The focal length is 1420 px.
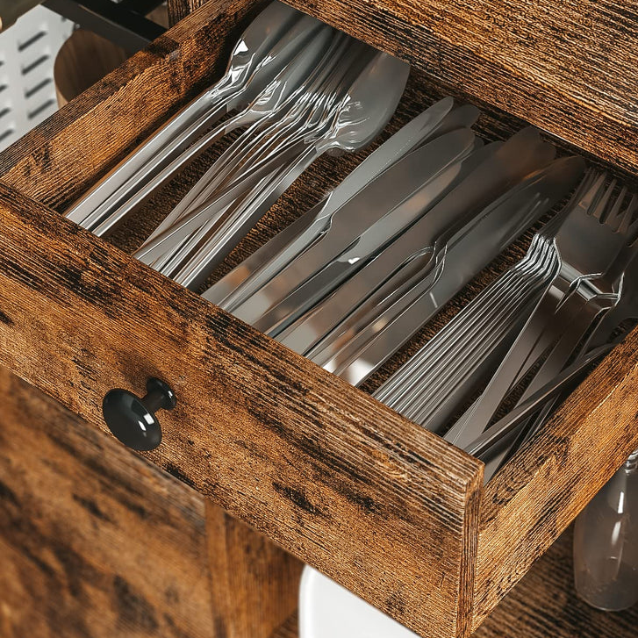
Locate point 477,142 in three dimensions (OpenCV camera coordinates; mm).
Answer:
(91, -101, 813)

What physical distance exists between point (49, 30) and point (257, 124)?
0.27 meters

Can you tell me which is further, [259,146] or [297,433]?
[259,146]

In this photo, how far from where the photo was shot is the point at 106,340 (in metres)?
0.63

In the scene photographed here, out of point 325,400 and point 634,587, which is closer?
point 325,400

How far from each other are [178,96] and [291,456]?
263 millimetres

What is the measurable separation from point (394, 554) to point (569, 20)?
238 millimetres

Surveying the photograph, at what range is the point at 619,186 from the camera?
77 centimetres

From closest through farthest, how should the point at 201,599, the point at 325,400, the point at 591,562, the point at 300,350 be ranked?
the point at 325,400 < the point at 300,350 < the point at 591,562 < the point at 201,599

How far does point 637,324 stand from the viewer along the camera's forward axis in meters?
0.63

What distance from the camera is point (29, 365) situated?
69 cm

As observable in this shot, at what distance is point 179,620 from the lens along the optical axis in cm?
105

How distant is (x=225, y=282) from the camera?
28.1 inches

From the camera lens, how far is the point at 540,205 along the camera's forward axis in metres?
0.77

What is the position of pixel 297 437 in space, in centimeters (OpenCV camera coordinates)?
(-1, 5, 57)

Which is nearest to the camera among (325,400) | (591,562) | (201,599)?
(325,400)

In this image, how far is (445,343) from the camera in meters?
0.69

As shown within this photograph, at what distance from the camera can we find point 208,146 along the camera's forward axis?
0.80 metres

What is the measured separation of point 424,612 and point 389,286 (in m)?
0.19

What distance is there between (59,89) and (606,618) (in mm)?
513

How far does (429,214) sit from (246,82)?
0.13 metres

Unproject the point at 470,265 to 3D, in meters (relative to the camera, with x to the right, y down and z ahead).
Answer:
(0.08, -0.03, 0.74)

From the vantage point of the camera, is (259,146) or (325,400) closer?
(325,400)
